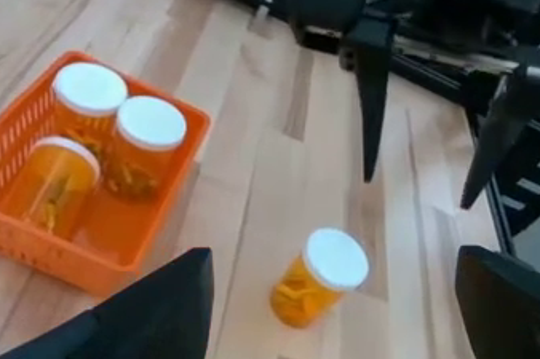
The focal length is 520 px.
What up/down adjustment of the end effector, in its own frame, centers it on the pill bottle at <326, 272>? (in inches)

4.3 inches down

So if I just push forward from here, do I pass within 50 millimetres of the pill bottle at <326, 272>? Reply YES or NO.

NO

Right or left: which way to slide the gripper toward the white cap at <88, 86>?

left

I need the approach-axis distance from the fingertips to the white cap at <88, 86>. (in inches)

about 9.4 inches

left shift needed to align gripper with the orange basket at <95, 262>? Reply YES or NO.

YES

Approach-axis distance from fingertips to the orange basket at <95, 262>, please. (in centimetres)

about 14.7 centimetres

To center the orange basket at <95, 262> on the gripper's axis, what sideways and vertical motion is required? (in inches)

4.6 inches to the left, then 3.2 inches down

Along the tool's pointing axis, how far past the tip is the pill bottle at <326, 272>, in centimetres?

about 18.9 centimetres

